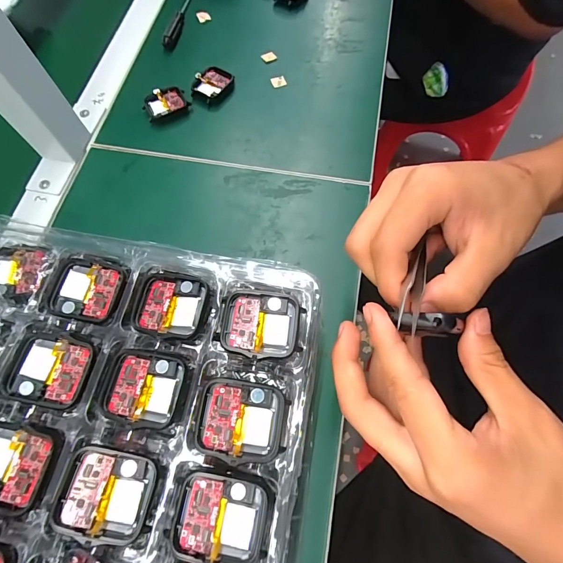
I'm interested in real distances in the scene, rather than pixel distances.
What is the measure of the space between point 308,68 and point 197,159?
178mm

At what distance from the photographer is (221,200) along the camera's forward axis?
1.107 feet

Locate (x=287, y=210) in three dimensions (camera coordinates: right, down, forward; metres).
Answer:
(0.005, -0.069, 0.327)

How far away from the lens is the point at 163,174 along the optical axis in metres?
0.35

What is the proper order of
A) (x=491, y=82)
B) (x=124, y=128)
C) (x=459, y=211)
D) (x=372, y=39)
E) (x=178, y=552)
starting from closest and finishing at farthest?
(x=178, y=552), (x=459, y=211), (x=124, y=128), (x=372, y=39), (x=491, y=82)

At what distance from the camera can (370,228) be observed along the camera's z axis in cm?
20.4

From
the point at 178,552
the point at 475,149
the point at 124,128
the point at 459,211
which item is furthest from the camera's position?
the point at 475,149

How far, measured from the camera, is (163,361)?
0.618ft

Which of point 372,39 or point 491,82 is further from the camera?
point 491,82

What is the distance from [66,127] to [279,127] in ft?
0.70

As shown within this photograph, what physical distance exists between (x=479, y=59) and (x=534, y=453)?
2.267ft

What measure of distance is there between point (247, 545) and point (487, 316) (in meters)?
0.17

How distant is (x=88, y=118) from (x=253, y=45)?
21.4cm

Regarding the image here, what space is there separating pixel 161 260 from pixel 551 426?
9.15 inches

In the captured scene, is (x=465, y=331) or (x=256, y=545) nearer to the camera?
(x=256, y=545)

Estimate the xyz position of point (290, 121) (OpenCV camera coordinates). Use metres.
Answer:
(0.010, -0.175, 0.369)

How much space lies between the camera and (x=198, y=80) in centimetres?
37.5

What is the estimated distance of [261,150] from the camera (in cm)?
35.4

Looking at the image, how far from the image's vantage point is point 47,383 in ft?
0.61

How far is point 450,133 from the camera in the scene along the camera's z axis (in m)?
0.87

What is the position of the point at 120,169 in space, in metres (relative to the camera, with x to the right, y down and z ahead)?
(-0.169, -0.118, 0.350)

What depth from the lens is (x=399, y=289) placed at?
188mm

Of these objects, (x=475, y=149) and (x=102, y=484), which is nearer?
(x=102, y=484)
